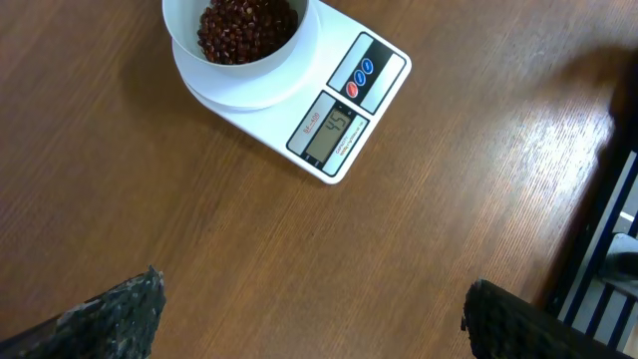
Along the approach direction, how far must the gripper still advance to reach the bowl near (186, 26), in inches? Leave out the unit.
9.6
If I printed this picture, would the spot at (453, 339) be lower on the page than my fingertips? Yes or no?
Yes
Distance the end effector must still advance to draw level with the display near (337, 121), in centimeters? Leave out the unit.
23.7
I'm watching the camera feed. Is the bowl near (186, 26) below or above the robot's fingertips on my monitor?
Above
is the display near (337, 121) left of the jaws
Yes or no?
No
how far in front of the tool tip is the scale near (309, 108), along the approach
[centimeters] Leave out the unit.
24.1
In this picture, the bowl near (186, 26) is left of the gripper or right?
left
